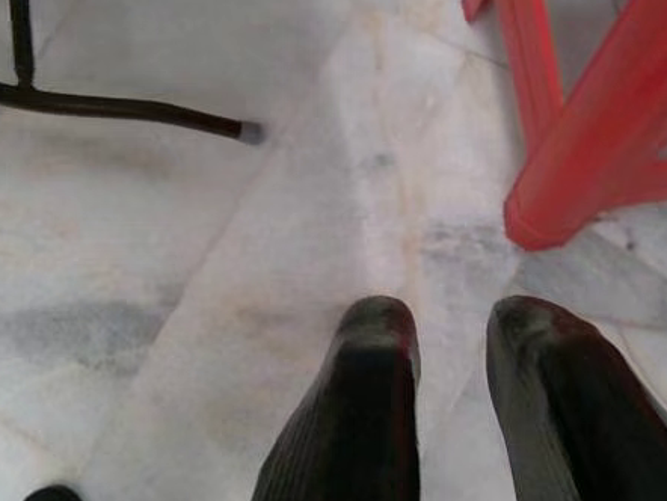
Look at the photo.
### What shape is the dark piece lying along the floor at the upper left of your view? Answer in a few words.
Long, thin, slightly bent tube

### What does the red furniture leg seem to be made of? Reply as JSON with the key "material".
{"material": "plastic"}

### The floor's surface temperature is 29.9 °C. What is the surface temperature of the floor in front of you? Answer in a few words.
29.9 °C

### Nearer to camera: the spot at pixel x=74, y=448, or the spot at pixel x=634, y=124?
the spot at pixel x=634, y=124

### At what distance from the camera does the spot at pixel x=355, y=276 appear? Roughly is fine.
686 mm

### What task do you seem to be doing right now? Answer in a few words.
No clear task; gripper open and empty

